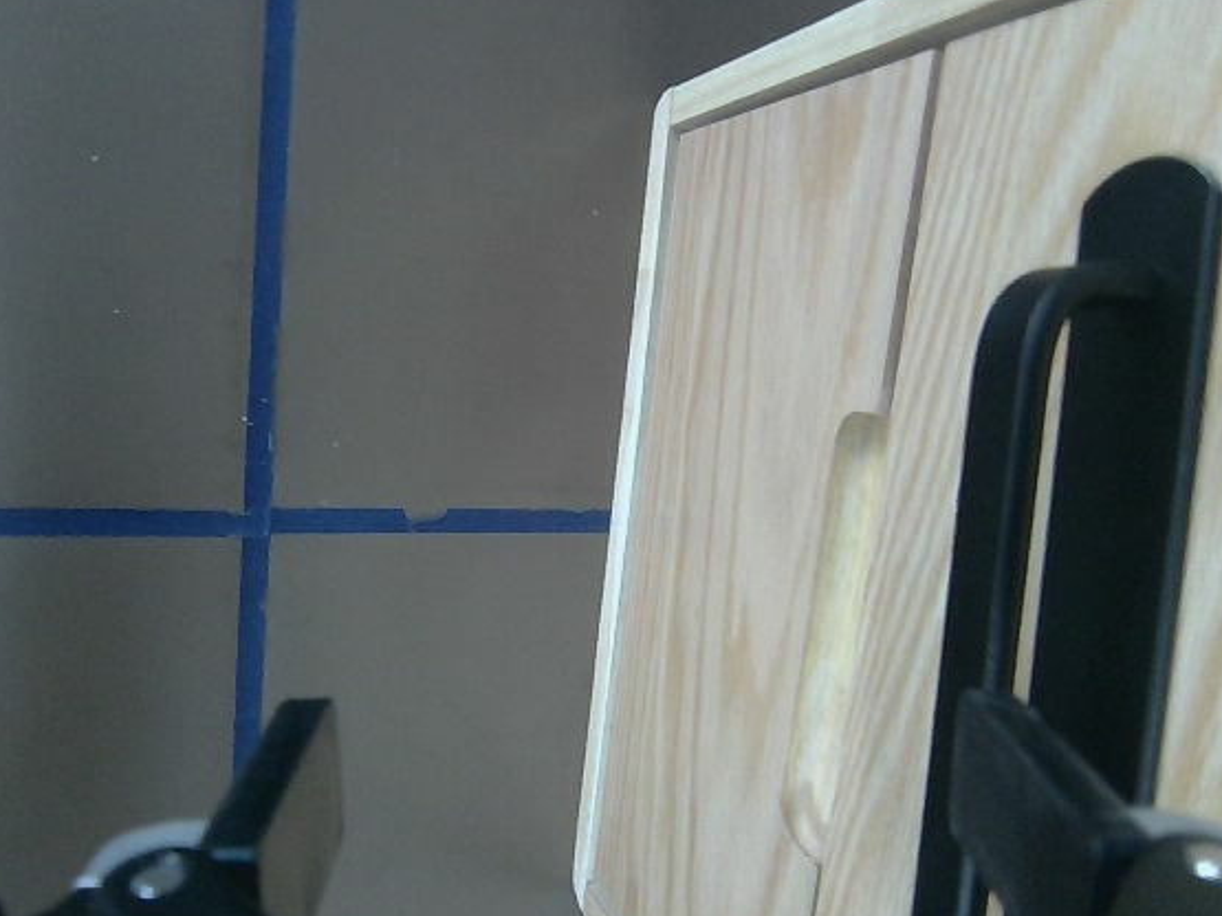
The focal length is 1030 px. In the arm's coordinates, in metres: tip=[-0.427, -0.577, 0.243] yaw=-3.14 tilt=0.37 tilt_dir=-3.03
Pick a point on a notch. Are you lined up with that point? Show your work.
Notch: at (839, 613)
Going straight down, the gripper lands at: (379, 483)
Offset right in the image ≈ 0.100 m
Offset up in the image ≈ -0.020 m
Image right, in the arm's axes = (cos(yaw), sin(yaw)) = (cos(-3.14), sin(-3.14)) = (-1.000, -0.002)
Image up, in the arm's axes = (-sin(yaw), cos(yaw)) = (0.002, -1.000)
Move = offset right * image right + offset up * image up = 0.100 * (-1.000, -0.002) + (-0.020) * (0.002, -1.000) = (-0.100, 0.020) m
Target = tip + move = (-0.427, -0.577) + (-0.100, 0.020) = (-0.527, -0.557) m
Distance to move = sqrt((-0.100)^2 + 0.020^2) = 0.102 m
Lined up (within 0.02 m)? 0.102 >= 0.02, so no
